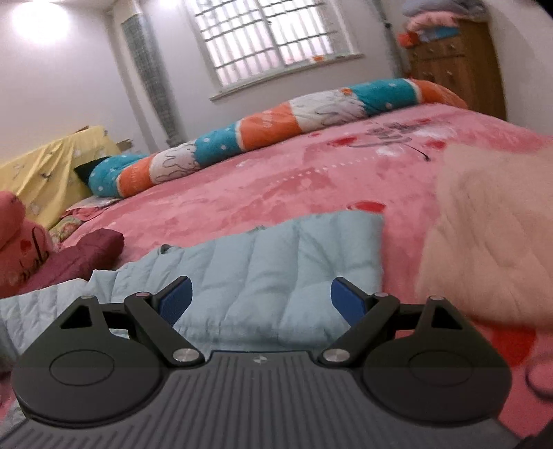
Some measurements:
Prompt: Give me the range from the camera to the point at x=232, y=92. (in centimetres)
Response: 204.2

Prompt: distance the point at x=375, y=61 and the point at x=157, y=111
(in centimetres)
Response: 199.4

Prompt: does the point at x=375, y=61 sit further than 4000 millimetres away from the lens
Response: no

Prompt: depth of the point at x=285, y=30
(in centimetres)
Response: 185.2

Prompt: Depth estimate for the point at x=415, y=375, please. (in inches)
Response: 1.9

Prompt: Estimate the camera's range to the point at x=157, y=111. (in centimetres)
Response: 201.2

